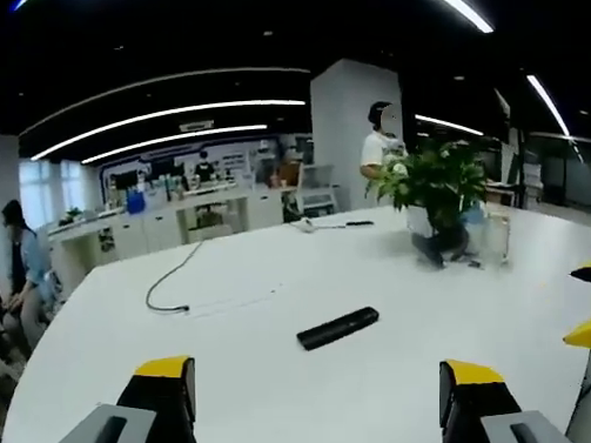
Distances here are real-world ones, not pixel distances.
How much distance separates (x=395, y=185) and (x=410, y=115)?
308.7 cm

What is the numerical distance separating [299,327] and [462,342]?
0.933 ft

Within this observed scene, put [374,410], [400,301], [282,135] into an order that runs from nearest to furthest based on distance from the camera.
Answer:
1. [374,410]
2. [400,301]
3. [282,135]

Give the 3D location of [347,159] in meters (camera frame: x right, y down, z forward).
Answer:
(0.585, -0.723, 2.764)

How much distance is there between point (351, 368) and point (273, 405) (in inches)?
4.90

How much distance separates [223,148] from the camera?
14.223 ft

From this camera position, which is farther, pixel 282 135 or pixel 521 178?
pixel 282 135

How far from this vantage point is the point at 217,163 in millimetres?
4194

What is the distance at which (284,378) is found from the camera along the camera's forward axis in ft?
0.977

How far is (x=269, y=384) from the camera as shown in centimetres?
28.9

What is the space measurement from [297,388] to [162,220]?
2.183 meters

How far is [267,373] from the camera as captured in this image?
0.312 meters

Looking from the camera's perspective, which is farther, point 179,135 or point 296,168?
point 179,135

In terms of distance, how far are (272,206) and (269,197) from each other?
3.48 inches

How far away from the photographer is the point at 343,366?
1.013 ft

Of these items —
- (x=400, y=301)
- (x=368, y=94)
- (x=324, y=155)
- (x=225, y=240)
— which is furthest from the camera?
(x=324, y=155)

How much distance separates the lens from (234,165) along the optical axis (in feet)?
14.070

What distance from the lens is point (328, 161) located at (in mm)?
3122

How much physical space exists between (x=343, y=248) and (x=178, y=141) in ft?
14.745

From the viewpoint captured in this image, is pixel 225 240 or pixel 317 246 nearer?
pixel 317 246

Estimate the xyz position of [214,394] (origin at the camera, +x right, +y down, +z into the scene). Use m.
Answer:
(-0.120, 0.235, 0.271)

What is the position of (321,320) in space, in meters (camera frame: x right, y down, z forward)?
(0.045, 0.180, 0.428)

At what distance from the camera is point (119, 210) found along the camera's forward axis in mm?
2340
